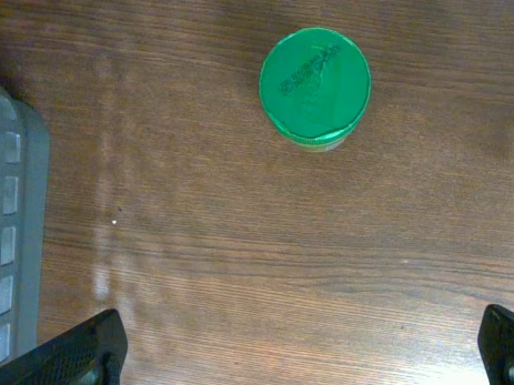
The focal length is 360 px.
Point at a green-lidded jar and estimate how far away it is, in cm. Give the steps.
Pixel: (315, 76)
Endpoints: (282, 134), (347, 38)
Span in the image = √((347 - 282)² + (134 - 38)²) = 116 px
Real span ≈ 6.7 cm
Depth = focal length · real span / span in the image = 360 · 6.7 / 116 = 20.8 cm
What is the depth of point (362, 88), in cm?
20.8
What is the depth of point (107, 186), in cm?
30.6
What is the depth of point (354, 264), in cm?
30.1
